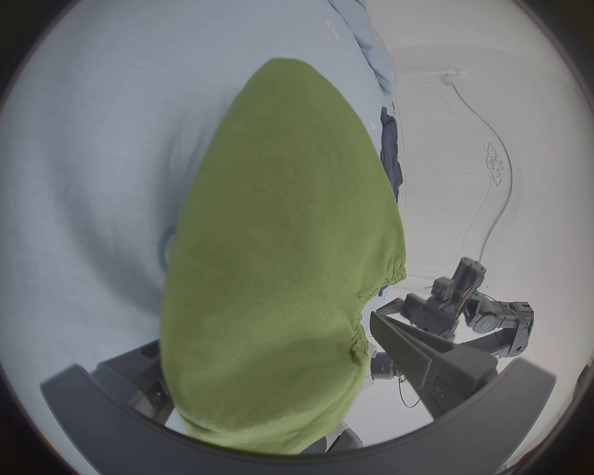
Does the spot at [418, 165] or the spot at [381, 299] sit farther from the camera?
The spot at [418, 165].
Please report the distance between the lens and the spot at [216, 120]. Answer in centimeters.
~6.5 cm.
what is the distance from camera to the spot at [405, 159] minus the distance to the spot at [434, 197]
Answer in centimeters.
~9.8 cm.
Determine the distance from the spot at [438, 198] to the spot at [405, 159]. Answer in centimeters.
~28.2 cm.
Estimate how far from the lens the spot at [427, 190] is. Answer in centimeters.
~65.0 cm.
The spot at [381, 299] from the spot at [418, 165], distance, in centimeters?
~70.4 cm.
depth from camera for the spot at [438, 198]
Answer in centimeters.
~61.6 cm.
